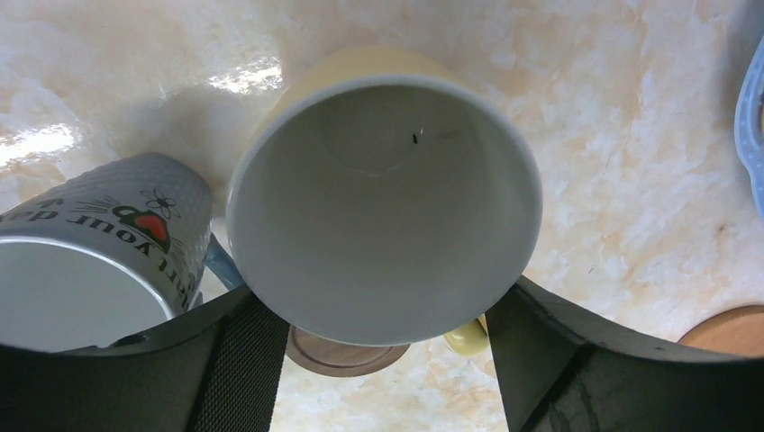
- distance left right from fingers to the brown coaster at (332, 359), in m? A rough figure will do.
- 0.04 meters to the left
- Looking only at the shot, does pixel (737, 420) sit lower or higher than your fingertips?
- lower
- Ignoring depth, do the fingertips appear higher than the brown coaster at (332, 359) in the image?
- yes
